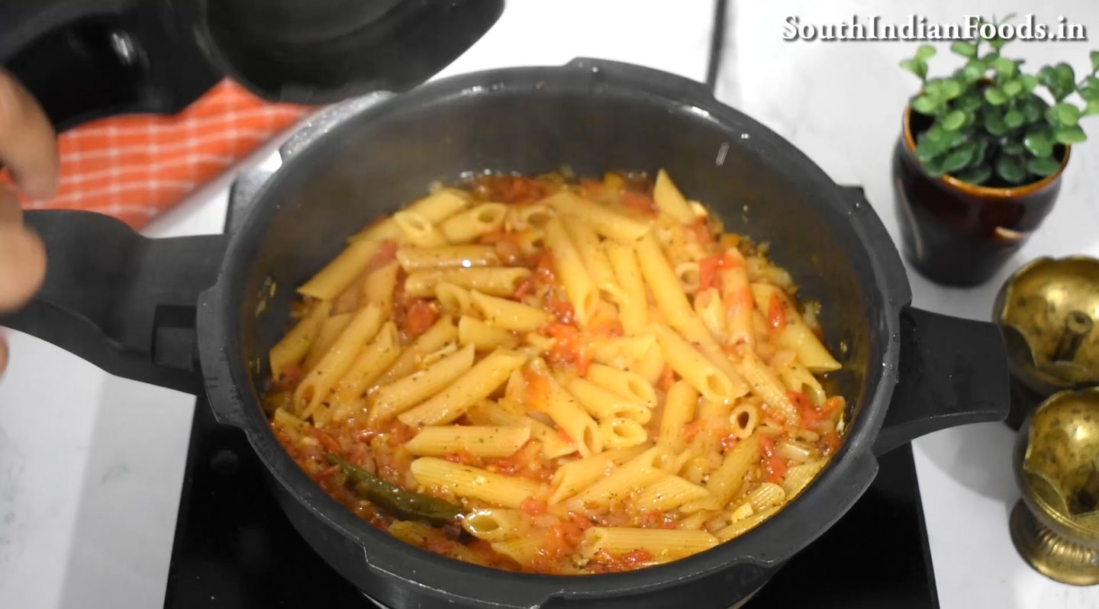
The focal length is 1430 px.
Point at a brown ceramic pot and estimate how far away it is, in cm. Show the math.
Location: (963, 214)
Opposite edges: (894, 197), (1031, 232)
Size in pixels = √((1031 - 894)² + (232 - 197)²) = 141 px
Physical size ≈ 5.5 cm
Distance = focal length · physical size / size in pixels = 1430 · 5.5 / 141 = 55.8 cm
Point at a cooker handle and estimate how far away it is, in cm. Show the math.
Location: (944, 377)
Opposite edges: (881, 453), (988, 322)
Size in pixels = √((988 - 881)² + (453 - 322)²) = 169 px
Physical size ≈ 5.6 cm
Distance = focal length · physical size / size in pixels = 1430 · 5.6 / 169 = 47.4 cm
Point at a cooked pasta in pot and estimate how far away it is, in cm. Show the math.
Location: (555, 377)
Opposite edges: (274, 364), (841, 399)
Size in pixels = √((841 - 274)² + (399 - 364)²) = 568 px
Physical size ≈ 21.5 cm
Distance = focal length · physical size / size in pixels = 1430 · 21.5 / 568 = 54.1 cm
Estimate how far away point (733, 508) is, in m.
0.51
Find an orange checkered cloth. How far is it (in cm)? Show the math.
Location: (162, 153)
Opposite edges: (23, 204), (304, 107)
Size in pixels = √((304 - 23)² + (204 - 107)²) = 297 px
Physical size ≈ 13.3 cm
Distance = focal length · physical size / size in pixels = 1430 · 13.3 / 297 = 64.0 cm
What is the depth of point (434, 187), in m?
0.60
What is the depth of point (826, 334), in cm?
55.5
